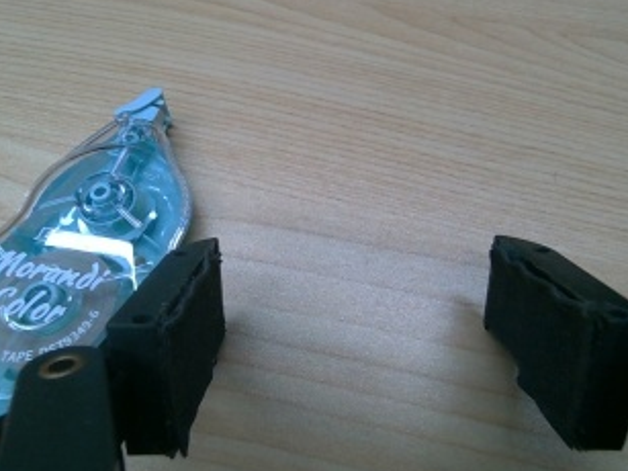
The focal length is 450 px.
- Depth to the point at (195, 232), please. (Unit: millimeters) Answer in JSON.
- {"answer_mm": 122}
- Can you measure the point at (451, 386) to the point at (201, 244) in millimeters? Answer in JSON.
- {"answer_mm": 64}
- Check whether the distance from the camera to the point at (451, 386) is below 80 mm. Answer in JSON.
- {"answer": false}
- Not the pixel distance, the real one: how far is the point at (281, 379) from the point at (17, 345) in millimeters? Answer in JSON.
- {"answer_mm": 55}
